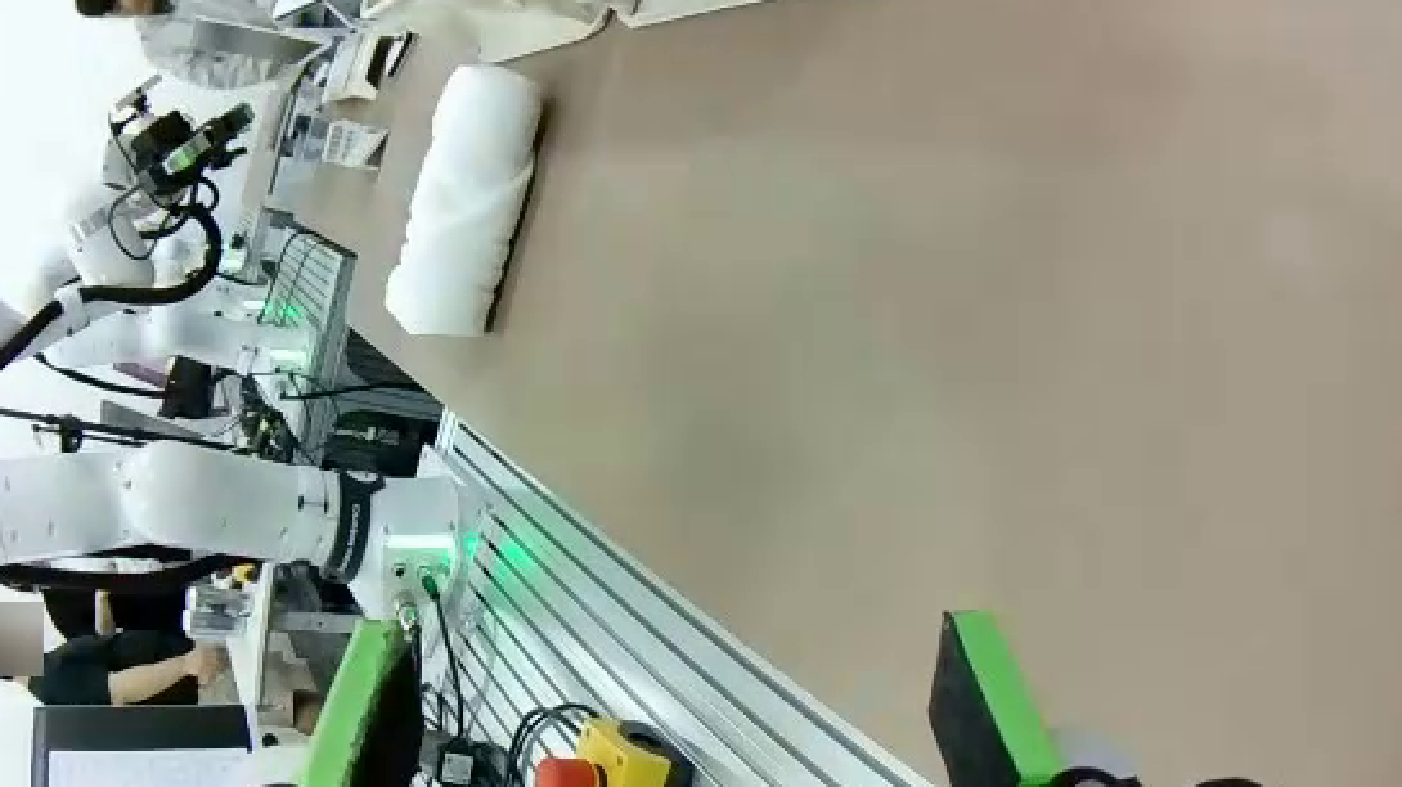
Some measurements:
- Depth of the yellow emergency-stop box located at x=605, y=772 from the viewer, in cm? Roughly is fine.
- Approx. 65 cm
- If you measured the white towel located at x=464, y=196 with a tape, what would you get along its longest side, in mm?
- Approx. 209 mm
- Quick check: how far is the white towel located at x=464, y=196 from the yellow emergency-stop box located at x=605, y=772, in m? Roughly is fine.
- Approx. 0.44 m
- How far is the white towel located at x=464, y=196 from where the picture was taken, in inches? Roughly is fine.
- Approx. 27 in
